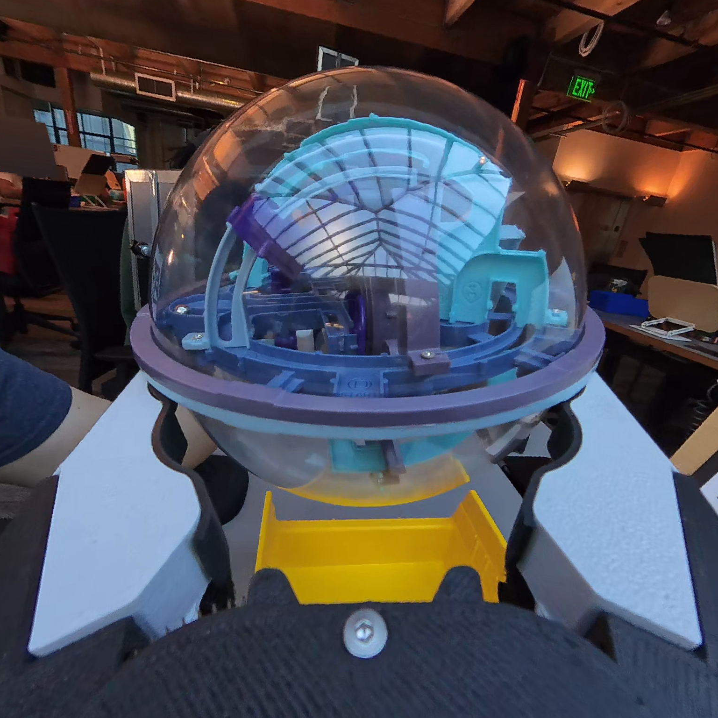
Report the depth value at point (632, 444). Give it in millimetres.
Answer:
83
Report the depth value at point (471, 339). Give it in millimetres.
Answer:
95
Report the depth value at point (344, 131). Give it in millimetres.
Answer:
103
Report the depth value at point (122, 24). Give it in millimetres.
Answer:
4225
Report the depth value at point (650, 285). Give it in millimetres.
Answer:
1859
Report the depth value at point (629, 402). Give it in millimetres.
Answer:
2840
